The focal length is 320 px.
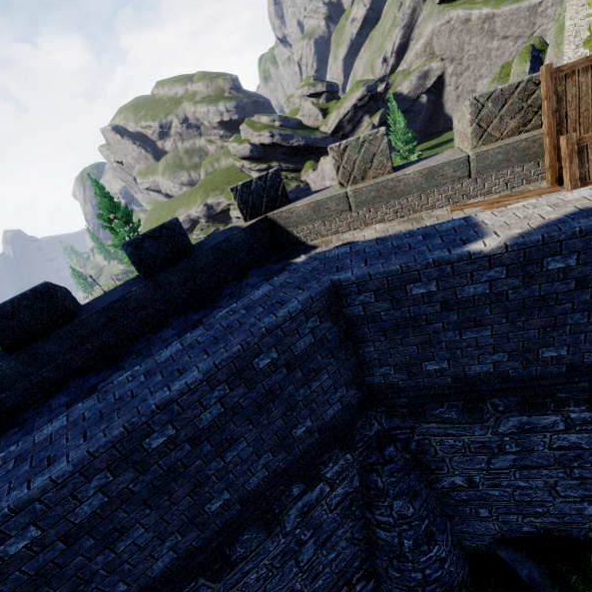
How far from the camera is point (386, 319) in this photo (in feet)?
15.6

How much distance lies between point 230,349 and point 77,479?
6.60 ft

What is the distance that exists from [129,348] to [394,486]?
6.60 m

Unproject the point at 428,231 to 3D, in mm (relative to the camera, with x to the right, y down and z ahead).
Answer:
(1940, -957, 4676)

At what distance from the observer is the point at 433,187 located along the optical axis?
734cm

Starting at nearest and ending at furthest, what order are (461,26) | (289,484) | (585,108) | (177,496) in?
(177,496), (289,484), (585,108), (461,26)

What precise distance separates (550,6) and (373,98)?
24590 millimetres

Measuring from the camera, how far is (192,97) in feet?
247

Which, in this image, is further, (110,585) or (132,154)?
(132,154)

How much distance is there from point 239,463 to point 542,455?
20.8ft

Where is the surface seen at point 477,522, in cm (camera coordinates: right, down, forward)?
(481, 599, 862)

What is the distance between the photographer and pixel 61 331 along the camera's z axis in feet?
21.1

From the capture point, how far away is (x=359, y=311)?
187 inches

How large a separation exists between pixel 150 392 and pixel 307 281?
2486 mm

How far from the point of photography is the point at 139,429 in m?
3.56

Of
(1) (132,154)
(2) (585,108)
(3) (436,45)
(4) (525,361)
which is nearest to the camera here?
(4) (525,361)

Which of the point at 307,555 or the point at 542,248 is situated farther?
the point at 307,555

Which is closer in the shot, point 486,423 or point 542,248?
point 542,248

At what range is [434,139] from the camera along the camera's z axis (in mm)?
59219

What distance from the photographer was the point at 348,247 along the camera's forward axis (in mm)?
5130

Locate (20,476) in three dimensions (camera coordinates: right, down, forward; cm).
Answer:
(-284, 185, 330)

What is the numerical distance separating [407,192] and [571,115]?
3154 mm

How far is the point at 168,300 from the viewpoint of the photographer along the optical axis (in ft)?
24.6
